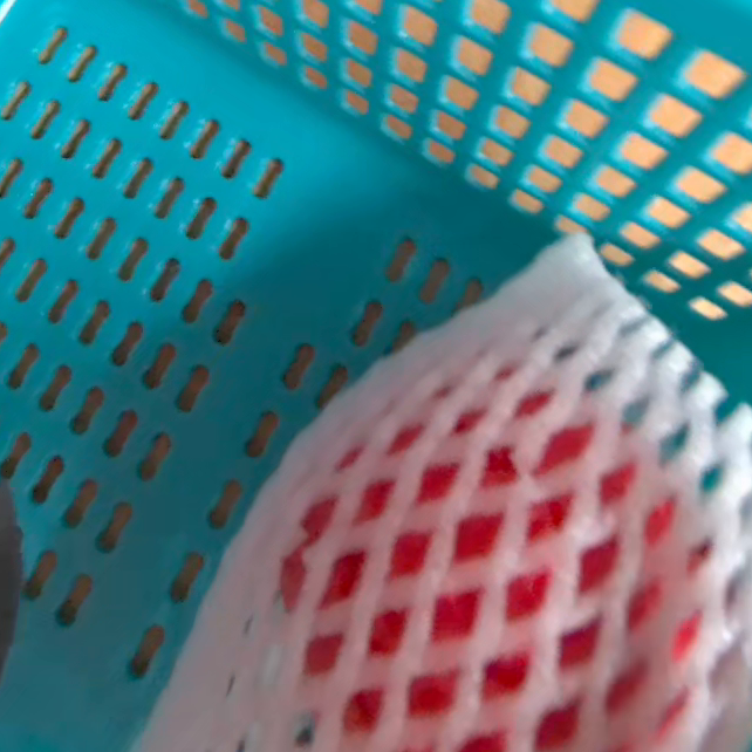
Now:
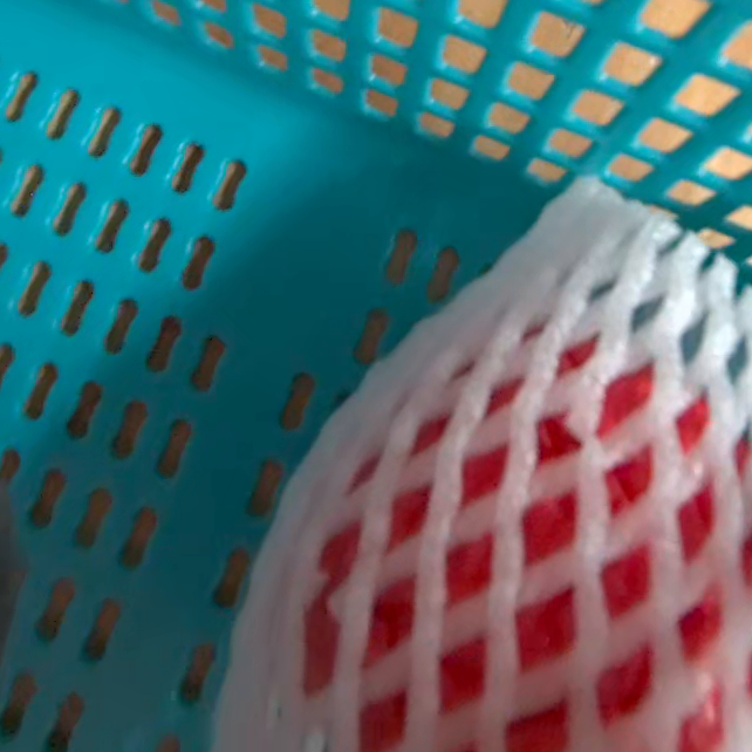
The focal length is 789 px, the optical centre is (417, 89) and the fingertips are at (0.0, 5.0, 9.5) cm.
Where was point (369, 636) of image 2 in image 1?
[326, 587]
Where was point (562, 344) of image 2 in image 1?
[524, 391]
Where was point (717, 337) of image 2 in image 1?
[658, 418]
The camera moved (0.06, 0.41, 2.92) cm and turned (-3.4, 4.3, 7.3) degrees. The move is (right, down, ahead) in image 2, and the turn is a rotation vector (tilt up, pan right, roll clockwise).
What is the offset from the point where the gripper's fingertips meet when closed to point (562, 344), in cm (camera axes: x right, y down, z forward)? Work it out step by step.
Same point in image 1: (524, 391)
Lens distortion: small, but non-square pixels can throw off triangulation
Depth ~ 10.1 cm
Right of the camera ~ 1.9 cm
Down from the camera ~ 3.1 cm
Offset = (right, down, depth) - fingertips = (1.9, 3.1, 10.1) - (0.0, 5.0, 9.5) = (1.9, -1.9, 0.6) cm
Would the fingertips close on that exact spot? maybe
